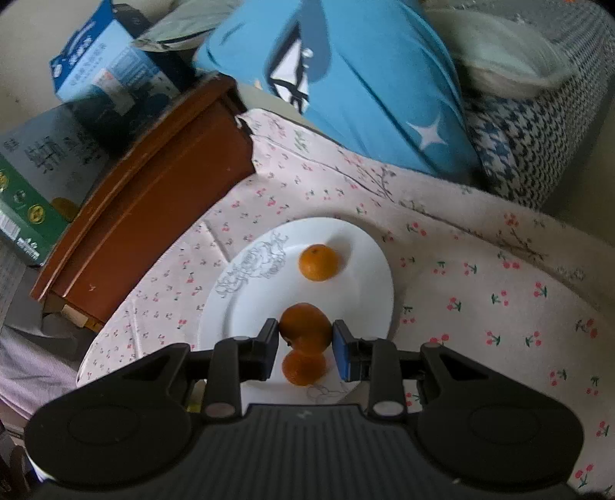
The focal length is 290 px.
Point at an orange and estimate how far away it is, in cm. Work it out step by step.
Location: (319, 261)
Edge pixels: (298, 262), (339, 262)
Apparent size = 339 - 298 = 41 px
Real size ≈ 3.6 cm
Depth = focal length * real size / apparent size = 290 * 3.6 / 41 = 25.5 cm
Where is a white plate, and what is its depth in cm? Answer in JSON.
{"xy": [263, 282], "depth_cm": 30.5}
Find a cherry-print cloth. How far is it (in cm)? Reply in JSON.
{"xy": [494, 280], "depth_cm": 17.8}
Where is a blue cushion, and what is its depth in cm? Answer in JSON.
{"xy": [366, 70], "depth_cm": 13.5}
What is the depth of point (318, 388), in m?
0.20
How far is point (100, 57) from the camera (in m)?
0.36
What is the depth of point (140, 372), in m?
0.07
